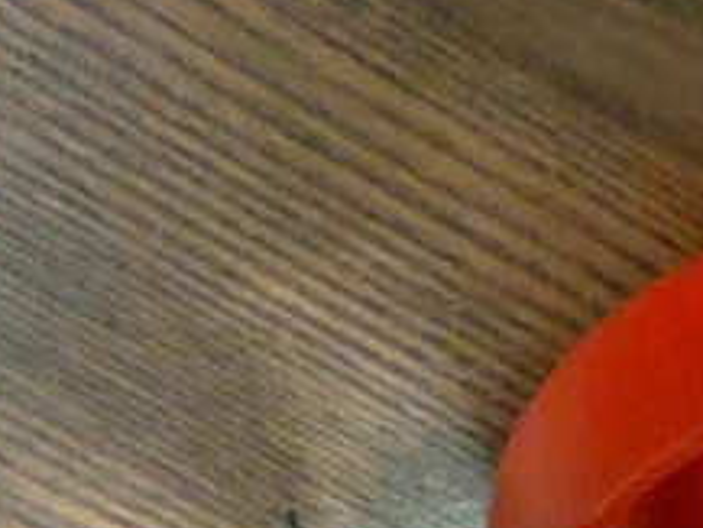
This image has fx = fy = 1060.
Point (x=507, y=215) has a depth from the camera of 9.5 cm.
Point (x=494, y=354) has a depth from the camera of 9.9 cm.
Point (x=659, y=24) has a depth from the camera of 8.8 cm.
Point (x=267, y=69) has a depth from the camera of 9.4 cm.
Point (x=497, y=257) has a depth from the camera of 9.6 cm.
